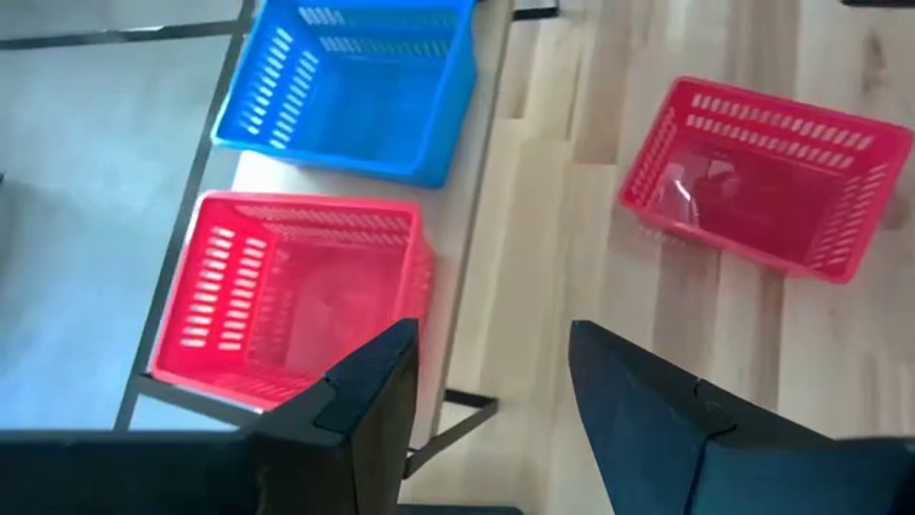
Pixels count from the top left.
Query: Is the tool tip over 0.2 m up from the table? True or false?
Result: true
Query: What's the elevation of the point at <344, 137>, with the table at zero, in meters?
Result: 0.149 m
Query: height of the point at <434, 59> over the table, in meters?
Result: 0.152 m
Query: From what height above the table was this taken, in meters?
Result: 0.405 m
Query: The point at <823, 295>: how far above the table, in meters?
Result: 0.000 m
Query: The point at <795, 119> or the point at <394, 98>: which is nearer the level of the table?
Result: the point at <795, 119>
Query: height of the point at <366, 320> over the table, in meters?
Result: 0.145 m
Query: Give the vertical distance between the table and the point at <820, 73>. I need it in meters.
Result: 0.000 m
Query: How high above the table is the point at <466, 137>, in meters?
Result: 0.149 m
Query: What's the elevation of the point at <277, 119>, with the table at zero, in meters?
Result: 0.174 m
